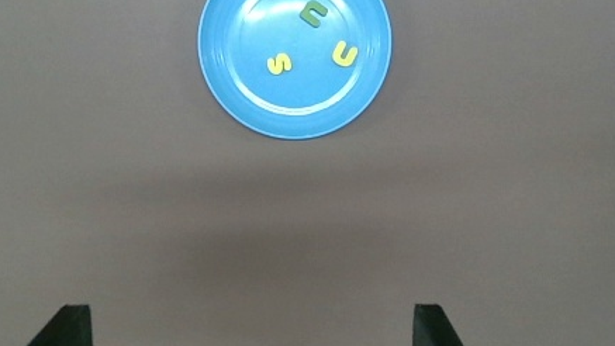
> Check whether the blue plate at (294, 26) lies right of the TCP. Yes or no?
yes
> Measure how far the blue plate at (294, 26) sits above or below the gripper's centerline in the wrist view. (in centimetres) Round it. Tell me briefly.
Roughly 11 cm up.
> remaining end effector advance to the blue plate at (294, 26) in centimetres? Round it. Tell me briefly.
Roughly 42 cm ahead of the tips.
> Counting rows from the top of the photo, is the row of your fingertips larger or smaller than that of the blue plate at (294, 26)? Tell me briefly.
The row number is larger for the fingertips.
